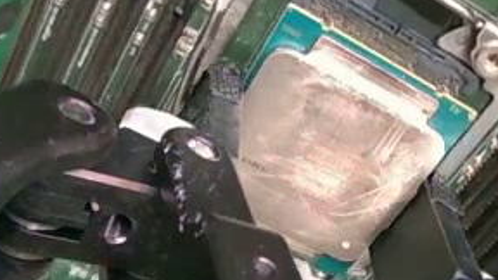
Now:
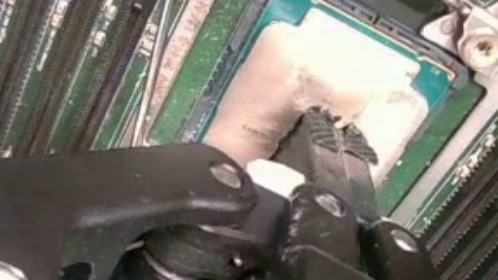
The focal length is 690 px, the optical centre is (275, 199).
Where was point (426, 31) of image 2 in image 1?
[442, 42]
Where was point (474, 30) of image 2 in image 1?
[486, 42]
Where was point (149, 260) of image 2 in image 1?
moved
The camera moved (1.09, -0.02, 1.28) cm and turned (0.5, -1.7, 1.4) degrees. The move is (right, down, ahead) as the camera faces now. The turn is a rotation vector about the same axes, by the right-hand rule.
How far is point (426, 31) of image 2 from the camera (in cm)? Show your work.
Match in image 1: (442, 42)
Lens distortion: small
With the camera's turn undone = (442, 42) rotated by (-0.5, 1.7, -1.4) degrees = (460, 43)
Shift in x = 460 - 426 = 34 px
Pixels from centre = 460 - 275 = 185 px
Depth = (focal length × move right - pixels from centre × move ahead) / shift = (690 × 1.09 - 185 × 1.28) / 34 = (752.1 - 236.8) / 34 = 515.3 / 34 = 15.2 cm
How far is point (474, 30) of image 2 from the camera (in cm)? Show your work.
Match in image 1: (486, 42)
Lens distortion: small
With the camera's turn undone = (486, 42) rotated by (-0.5, 1.7, -1.4) degrees = (504, 41)
Shift in x = 504 - 474 = 30 px
Pixels from centre = 504 - 275 = 229 px
Depth = (focal length × move right - pixels from centre × move ahead) / shift = (690 × 1.09 - 229 × 1.28) / 30 = (752.1 - 293.12) / 30 = 458.98 / 30 = 15.3 cm
